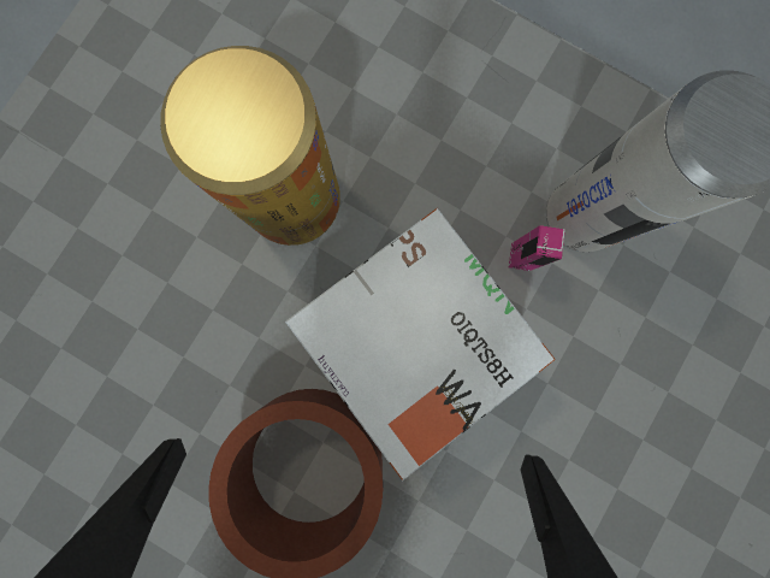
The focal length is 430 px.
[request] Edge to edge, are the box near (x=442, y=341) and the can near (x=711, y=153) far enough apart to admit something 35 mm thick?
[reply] yes
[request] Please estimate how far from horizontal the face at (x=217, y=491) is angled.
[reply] 0°
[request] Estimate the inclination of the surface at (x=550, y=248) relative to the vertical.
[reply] 89°
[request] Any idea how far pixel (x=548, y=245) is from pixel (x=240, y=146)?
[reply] 170 mm
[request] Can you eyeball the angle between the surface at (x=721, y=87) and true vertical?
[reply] 90°
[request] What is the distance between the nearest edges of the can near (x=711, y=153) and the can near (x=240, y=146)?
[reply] 142 mm
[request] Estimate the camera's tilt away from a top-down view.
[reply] 5°
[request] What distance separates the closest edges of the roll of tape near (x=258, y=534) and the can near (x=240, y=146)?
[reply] 97 mm
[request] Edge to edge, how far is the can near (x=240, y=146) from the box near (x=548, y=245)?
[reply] 122 mm
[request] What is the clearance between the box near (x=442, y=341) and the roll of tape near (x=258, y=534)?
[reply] 6 mm
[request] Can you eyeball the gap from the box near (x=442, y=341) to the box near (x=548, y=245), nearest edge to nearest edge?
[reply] 33 mm
